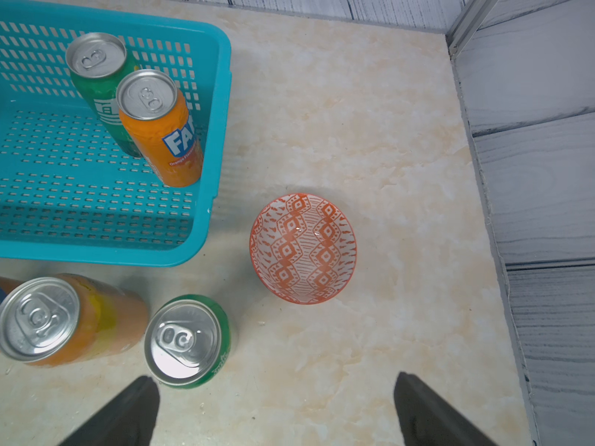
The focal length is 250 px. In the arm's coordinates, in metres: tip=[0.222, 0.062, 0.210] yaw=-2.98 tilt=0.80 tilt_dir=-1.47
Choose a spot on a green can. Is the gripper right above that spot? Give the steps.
Green can: pixel (189, 333)
Going straight down, the gripper lands at: (267, 345)
Error right in the picture: about -0.060 m
Error up in the picture: about 0.013 m
Picture right, in the arm's axes = (cos(yaw), sin(yaw)) = (cos(-2.98), sin(-2.98)) = (-0.987, -0.161)
Picture up, in the arm's axes = (-sin(yaw), cos(yaw)) = (0.161, -0.987)
Move = error right * picture right + error up * picture up = -0.060 * (-0.987, -0.161) + 0.013 * (0.161, -0.987) = (0.061, -0.003) m
New position = tip + move = (0.222, 0.062) + (0.061, -0.003) = (0.283, 0.059) m
Length of the move = sqrt(0.061^2 + (-0.003)^2) = 0.061 m
Lined up (within 0.02 m)? 0.061 >= 0.02, so no
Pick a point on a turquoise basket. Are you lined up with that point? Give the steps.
Turquoise basket: pixel (35, 189)
Going straight down, the gripper lands at: (267, 345)
Error right in the picture: about -0.295 m
Error up in the picture: about 0.168 m
Picture right, in the arm's axes = (cos(yaw), sin(yaw)) = (cos(-2.98), sin(-2.98)) = (-0.987, -0.161)
Picture up, in the arm's axes = (-sin(yaw), cos(yaw)) = (0.161, -0.987)
Move = error right * picture right + error up * picture up = -0.295 * (-0.987, -0.161) + 0.168 * (0.161, -0.987) = (0.318, -0.118) m
New position = tip + move = (0.222, 0.062) + (0.318, -0.118) = (0.540, -0.056) m
Length of the move = sqrt(0.318^2 + (-0.118)^2) = 0.339 m
Lined up (within 0.02 m)? 0.339 >= 0.02, so no
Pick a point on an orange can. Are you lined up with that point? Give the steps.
Orange can: pixel (154, 115)
Going straight down, the gripper lands at: (267, 345)
Error right in the picture: about -0.110 m
Error up in the picture: about 0.185 m
Picture right, in the arm's axes = (cos(yaw), sin(yaw)) = (cos(-2.98), sin(-2.98)) = (-0.987, -0.161)
Picture up, in the arm's axes = (-sin(yaw), cos(yaw)) = (0.161, -0.987)
Move = error right * picture right + error up * picture up = -0.110 * (-0.987, -0.161) + 0.185 * (0.161, -0.987) = (0.138, -0.165) m
New position = tip + move = (0.222, 0.062) + (0.138, -0.165) = (0.360, -0.103) m
Length of the move = sqrt(0.138^2 + (-0.165)^2) = 0.215 m
Lined up (within 0.02 m)? 0.215 >= 0.02, so no
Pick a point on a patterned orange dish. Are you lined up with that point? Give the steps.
Patterned orange dish: pixel (303, 245)
Going straight down, the gripper lands at: (267, 345)
Error right in the picture: about 0.042 m
Error up in the picture: about 0.108 m
Picture right, in the arm's axes = (cos(yaw), sin(yaw)) = (cos(-2.98), sin(-2.98)) = (-0.987, -0.161)
Picture up, in the arm's axes = (-sin(yaw), cos(yaw)) = (0.161, -0.987)
Move = error right * picture right + error up * picture up = 0.042 * (-0.987, -0.161) + 0.108 * (0.161, -0.987) = (-0.024, -0.113) m
New position = tip + move = (0.222, 0.062) + (-0.024, -0.113) = (0.198, -0.051) m
Length of the move = sqrt((-0.024)^2 + (-0.113)^2) = 0.116 m
Lined up (within 0.02 m)? 0.116 >= 0.02, so no
